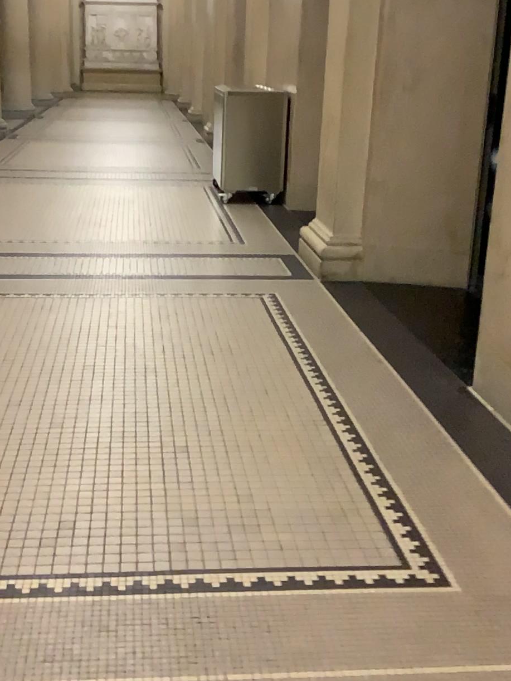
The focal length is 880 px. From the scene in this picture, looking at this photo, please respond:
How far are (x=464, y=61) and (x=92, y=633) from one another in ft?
13.1

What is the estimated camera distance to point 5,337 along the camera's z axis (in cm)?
403

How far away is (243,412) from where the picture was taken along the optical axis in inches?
131

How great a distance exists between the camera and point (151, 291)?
4.88 meters

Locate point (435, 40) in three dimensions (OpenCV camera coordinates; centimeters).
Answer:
(101, -168, 493)

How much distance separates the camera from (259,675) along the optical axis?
1969 millimetres

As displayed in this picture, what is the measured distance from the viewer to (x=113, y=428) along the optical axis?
3134mm

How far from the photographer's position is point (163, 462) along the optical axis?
9.55 feet

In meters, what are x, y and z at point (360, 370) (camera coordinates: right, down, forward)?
(0.45, 0.13, 3.83)

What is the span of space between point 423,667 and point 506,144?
2.00 meters

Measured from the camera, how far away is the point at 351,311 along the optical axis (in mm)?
4669

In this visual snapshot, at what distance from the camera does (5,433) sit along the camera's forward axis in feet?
10.0

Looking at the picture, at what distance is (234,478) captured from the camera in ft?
9.28

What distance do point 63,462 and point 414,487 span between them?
112 cm

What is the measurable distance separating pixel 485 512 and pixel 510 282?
3.26 ft

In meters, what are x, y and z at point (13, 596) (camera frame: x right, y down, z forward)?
(-0.60, 0.63, 2.18)
